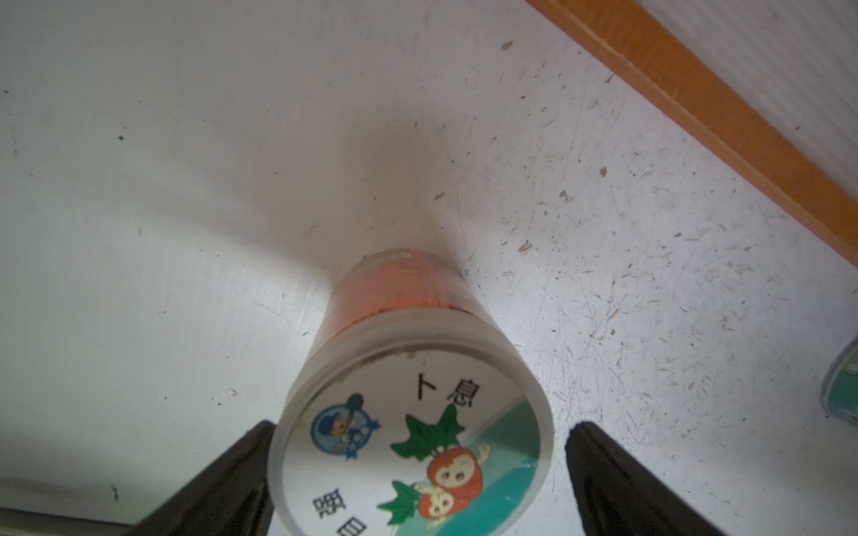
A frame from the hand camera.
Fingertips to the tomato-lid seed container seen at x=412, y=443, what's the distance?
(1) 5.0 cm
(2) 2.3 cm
2
